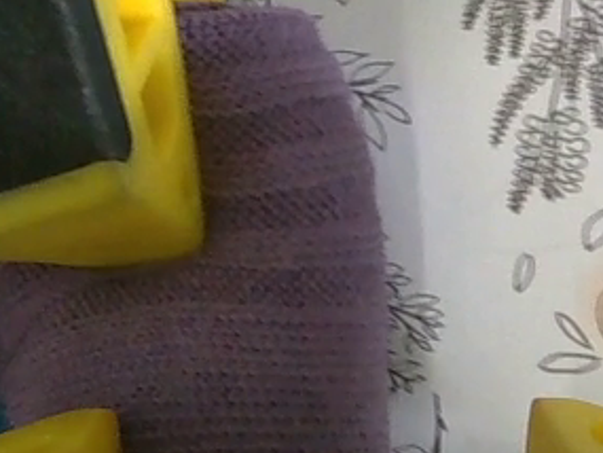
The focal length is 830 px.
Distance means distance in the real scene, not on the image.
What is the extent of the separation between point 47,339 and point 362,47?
0.067 metres

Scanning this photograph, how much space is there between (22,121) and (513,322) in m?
0.074

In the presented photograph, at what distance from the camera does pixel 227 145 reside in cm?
9.5

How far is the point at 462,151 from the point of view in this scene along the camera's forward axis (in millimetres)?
123

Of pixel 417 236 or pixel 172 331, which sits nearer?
pixel 172 331

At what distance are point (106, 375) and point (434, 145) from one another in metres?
0.059

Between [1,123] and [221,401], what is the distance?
1.62 inches

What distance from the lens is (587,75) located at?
11.5cm

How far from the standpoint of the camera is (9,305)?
4.34 inches

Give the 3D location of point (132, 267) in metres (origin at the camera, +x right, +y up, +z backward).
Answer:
(-0.020, -0.005, -0.100)

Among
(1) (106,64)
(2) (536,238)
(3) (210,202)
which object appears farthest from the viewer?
(2) (536,238)

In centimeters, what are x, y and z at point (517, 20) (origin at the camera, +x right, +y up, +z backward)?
(3.2, 3.1, -12.1)

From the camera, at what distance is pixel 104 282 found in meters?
0.101

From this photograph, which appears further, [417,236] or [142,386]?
[417,236]

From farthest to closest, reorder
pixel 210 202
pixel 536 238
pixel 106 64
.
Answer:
pixel 536 238 > pixel 210 202 > pixel 106 64

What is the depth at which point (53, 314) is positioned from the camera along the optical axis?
104mm

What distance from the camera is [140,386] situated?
0.322ft

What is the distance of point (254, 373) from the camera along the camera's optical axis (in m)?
0.097

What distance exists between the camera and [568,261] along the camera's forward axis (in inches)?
4.50

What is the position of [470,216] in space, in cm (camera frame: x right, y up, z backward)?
(2.5, 0.2, -12.2)

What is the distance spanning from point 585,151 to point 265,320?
0.169ft

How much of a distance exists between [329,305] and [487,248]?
3.2 cm

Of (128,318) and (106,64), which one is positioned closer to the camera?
(106,64)
